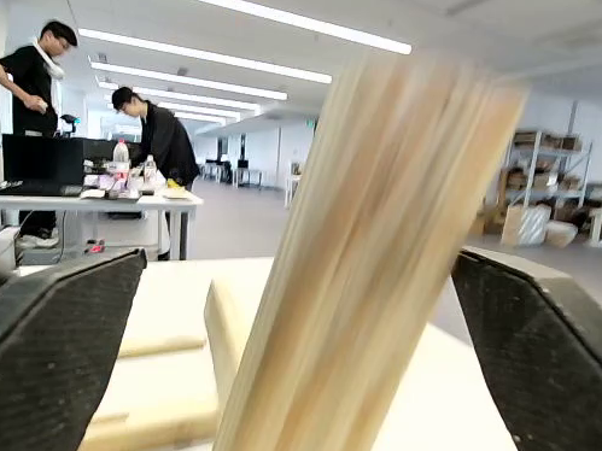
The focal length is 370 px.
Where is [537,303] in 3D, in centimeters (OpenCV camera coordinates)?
(4.2, 1.4, 6.6)

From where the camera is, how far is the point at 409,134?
7.5 cm

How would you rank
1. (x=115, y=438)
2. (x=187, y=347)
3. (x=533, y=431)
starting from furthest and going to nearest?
(x=187, y=347), (x=115, y=438), (x=533, y=431)

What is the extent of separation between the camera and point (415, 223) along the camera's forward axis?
77 millimetres

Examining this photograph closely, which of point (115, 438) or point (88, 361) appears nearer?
point (88, 361)

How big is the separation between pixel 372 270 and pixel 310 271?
1.3 cm

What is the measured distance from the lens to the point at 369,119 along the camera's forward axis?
75 millimetres

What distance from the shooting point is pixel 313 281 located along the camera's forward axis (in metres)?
0.080

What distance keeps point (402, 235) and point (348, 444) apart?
53mm

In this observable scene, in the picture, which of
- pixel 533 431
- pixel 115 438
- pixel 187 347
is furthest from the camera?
pixel 187 347

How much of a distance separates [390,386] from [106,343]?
0.212ft

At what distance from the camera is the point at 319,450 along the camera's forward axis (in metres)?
0.086

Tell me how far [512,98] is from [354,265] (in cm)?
4.8

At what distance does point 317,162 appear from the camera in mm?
78

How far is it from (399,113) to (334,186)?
19 millimetres

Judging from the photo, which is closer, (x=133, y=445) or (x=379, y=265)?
(x=379, y=265)

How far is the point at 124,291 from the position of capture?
0.286 ft

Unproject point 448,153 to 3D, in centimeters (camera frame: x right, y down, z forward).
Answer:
(2.9, -1.4, 7.5)

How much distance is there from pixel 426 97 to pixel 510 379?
0.191 feet

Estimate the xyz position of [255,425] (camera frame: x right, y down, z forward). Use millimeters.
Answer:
(-11, 48, 86)

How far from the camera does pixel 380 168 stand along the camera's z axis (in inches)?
2.98

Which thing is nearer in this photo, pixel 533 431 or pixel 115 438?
pixel 533 431

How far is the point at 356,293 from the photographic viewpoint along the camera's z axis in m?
0.079
